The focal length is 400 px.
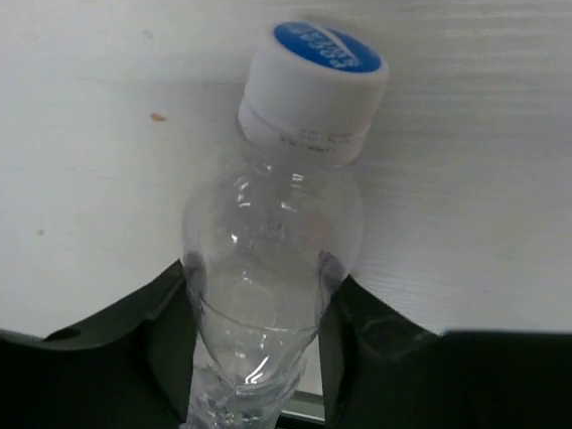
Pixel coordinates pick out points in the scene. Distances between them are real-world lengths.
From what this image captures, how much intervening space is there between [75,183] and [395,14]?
0.500 ft

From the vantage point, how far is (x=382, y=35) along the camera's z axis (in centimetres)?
11.0

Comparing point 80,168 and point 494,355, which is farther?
point 80,168

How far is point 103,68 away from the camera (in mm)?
136

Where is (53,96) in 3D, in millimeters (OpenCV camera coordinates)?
(-90, -46, 149)

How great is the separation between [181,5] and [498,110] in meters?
0.098

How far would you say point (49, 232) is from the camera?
8.35 inches

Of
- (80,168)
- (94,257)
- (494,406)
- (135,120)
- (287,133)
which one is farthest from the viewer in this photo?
(94,257)

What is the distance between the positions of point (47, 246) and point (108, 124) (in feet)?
0.364

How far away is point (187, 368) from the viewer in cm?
11.6

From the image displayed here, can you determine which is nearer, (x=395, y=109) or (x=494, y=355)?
(x=494, y=355)

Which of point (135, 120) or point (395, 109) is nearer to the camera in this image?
point (395, 109)

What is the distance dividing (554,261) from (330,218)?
0.087 m

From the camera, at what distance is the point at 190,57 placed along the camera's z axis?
0.127 meters

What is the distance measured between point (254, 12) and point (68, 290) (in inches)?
8.66

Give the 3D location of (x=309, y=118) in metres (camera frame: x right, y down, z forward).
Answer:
(0.006, -0.024, 0.098)

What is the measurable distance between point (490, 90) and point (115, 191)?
153 mm

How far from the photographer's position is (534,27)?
101 mm

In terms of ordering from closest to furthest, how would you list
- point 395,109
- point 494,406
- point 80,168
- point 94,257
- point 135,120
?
point 494,406, point 395,109, point 135,120, point 80,168, point 94,257

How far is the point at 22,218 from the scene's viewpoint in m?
0.209

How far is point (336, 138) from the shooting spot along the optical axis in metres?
0.104

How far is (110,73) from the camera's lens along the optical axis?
13.7 cm

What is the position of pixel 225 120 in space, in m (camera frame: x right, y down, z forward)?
(-0.022, -0.033, 0.140)
